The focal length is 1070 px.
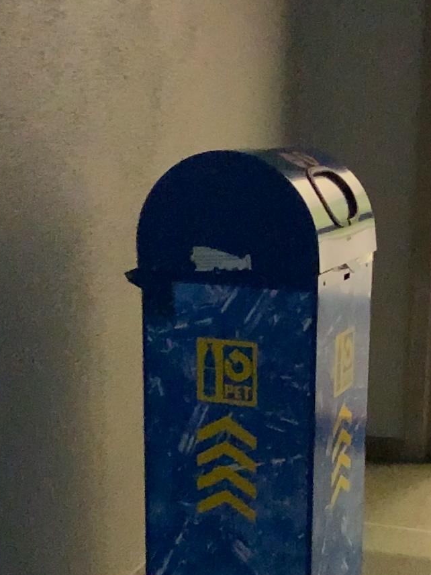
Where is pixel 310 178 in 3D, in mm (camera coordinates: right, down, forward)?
(183, -209, 2063)

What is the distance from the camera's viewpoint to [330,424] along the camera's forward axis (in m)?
2.19

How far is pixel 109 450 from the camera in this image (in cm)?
236

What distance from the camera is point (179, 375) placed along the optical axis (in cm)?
209

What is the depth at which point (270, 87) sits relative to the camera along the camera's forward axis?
3.46 meters

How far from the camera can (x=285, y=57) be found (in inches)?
141

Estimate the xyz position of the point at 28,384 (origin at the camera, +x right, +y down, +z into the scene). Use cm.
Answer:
(-36, 19, 210)

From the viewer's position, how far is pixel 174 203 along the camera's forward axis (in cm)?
203

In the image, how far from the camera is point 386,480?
3.43 meters

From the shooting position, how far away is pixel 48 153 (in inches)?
83.1

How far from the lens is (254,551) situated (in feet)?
6.76
